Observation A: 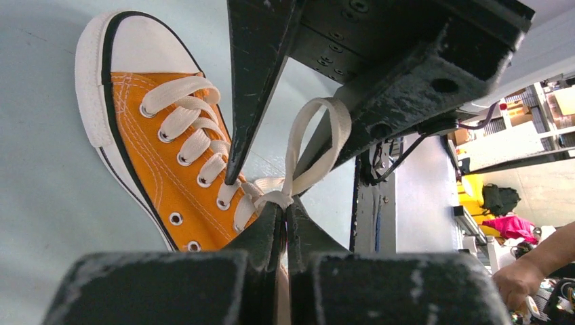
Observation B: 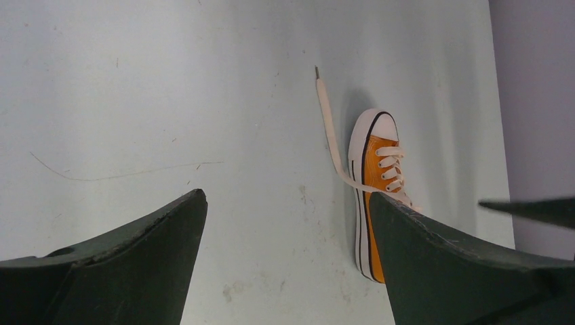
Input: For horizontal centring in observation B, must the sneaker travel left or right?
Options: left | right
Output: left
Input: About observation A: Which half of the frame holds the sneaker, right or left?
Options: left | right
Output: left
